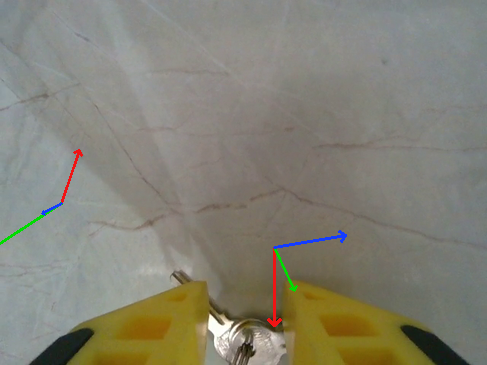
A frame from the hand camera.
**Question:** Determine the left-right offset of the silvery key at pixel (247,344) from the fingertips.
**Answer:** Right by 0.1 centimetres

